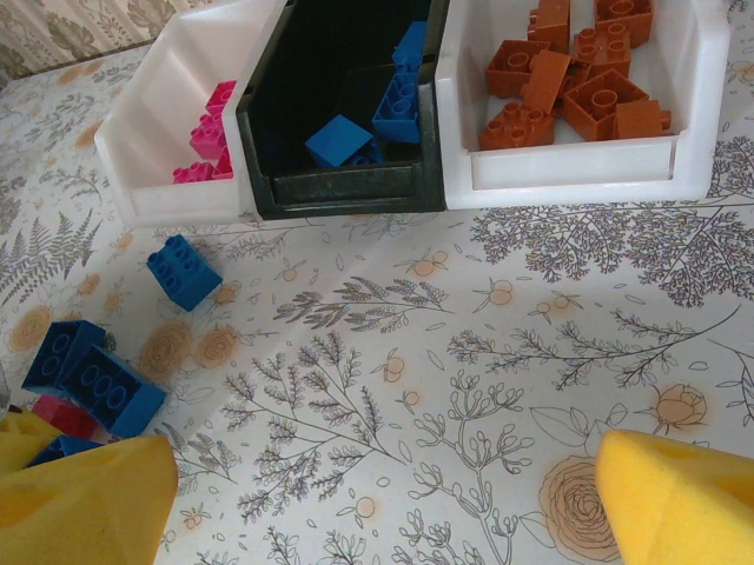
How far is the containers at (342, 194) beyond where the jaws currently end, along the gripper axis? I'd say 7.9 inches.
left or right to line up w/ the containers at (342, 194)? Left for the containers at (342, 194).
